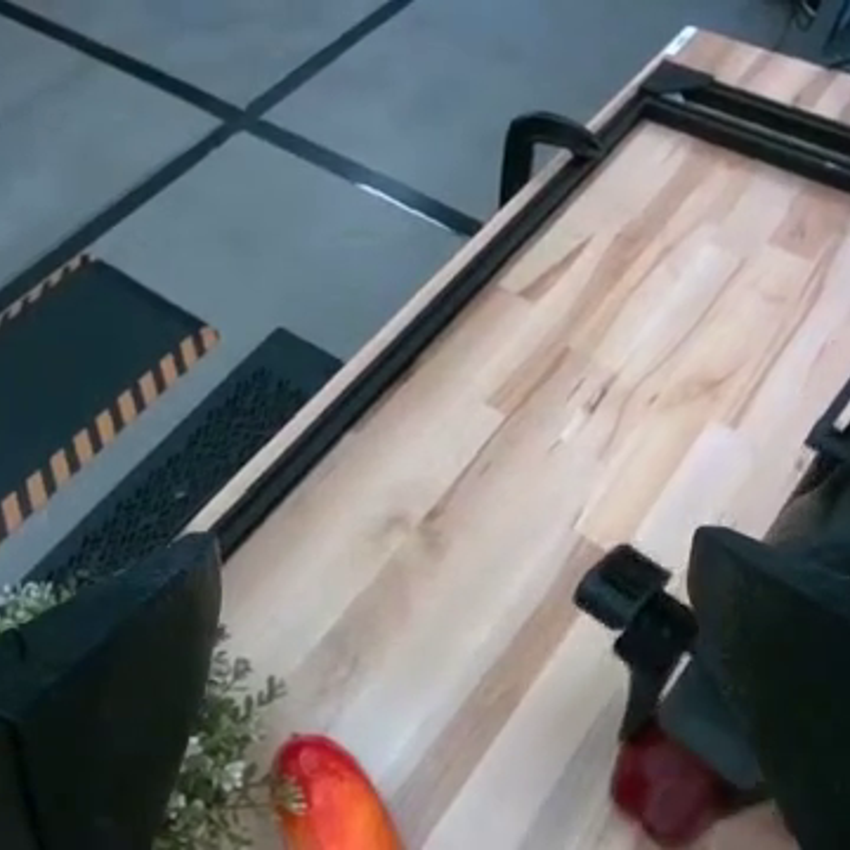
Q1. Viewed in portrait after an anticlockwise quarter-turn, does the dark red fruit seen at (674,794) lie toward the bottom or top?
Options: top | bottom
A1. top

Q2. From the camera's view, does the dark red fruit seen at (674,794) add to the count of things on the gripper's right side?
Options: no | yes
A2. yes

